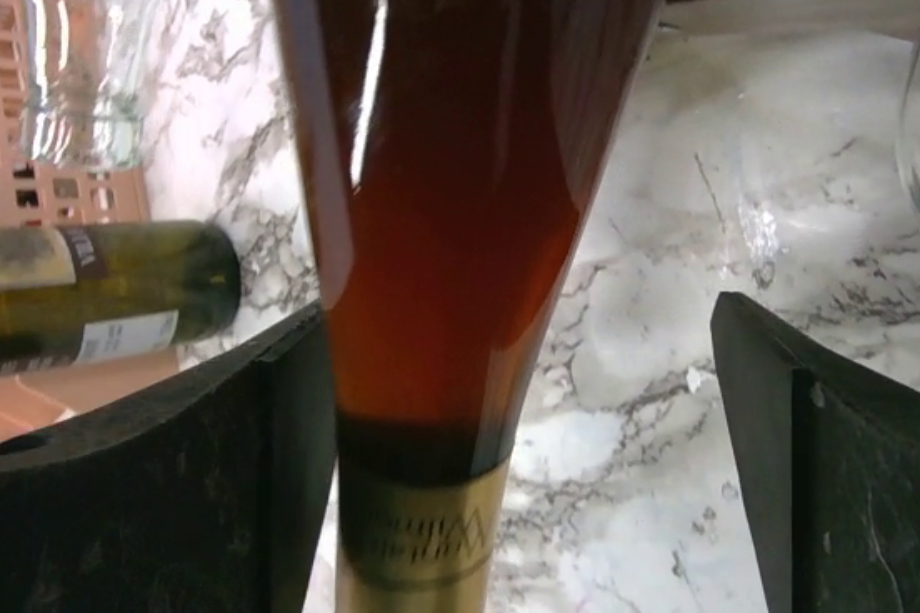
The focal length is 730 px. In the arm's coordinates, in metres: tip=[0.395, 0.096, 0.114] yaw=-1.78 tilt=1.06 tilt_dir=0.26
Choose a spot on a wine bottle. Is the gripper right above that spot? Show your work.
Wine bottle: pixel (7, 300)
Spot straight below the gripper: (748, 280)
Offset right in the image ≈ -0.310 m
Offset up in the image ≈ -0.014 m
Image right, in the arm's axes = (cos(yaw), sin(yaw)) = (cos(-1.78), sin(-1.78)) = (-0.208, -0.978)
Image up, in the arm's axes = (-sin(yaw), cos(yaw)) = (0.978, -0.208)
Move = offset right × image right + offset up × image up = -0.310 × (-0.208, -0.978) + (-0.014) × (0.978, -0.208) = (0.051, 0.306) m
New position = tip + move = (0.395, 0.096) + (0.051, 0.306) = (0.446, 0.402) m
Distance to move = √(0.051² + 0.306²) = 0.310 m
Lined up (within 0.02 m)? 0.310 ≥ 0.02, so no
